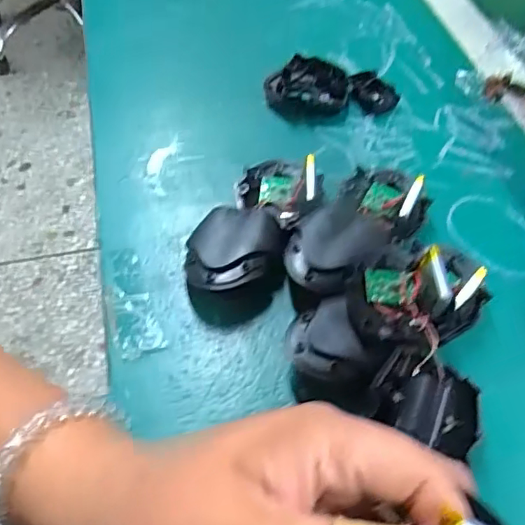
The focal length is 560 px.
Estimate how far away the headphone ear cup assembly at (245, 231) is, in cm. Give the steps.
Endpoints: (311, 154), (193, 287)
Real span ≈ 10.5 cm
Span in the image = √((311 - 193)² + (287 - 154)²) = 178 px
Distance from the camera = focal length · real span / span in the image = 560 · 10.5 / 178 = 33.0 cm
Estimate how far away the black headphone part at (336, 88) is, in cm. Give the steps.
Endpoints: (263, 85), (393, 86)
Real span ≈ 9.6 cm
Span in the image = √((393 - 263)² + (86 - 85)²) = 130 px
Distance from the camera = focal length · real span / span in the image = 560 · 9.6 / 130 = 41.4 cm
